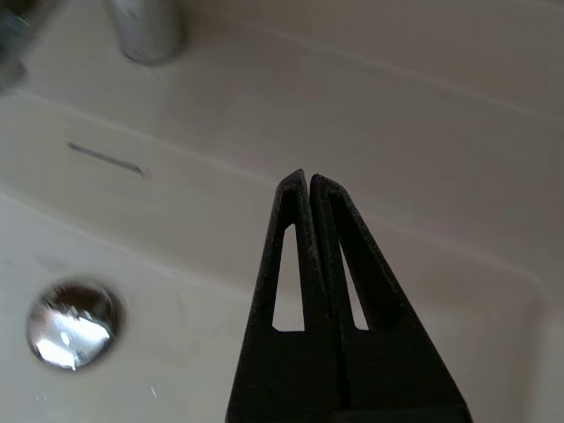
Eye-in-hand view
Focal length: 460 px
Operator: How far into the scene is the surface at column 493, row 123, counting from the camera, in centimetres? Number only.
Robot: 34.7
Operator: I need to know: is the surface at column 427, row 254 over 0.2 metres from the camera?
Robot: yes
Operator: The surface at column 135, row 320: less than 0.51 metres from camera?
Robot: yes
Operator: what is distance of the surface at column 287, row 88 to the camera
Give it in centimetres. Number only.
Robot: 36.0
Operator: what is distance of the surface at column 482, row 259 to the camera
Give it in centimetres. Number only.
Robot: 30.6
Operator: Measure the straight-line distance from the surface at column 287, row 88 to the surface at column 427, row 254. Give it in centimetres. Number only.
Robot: 16.6
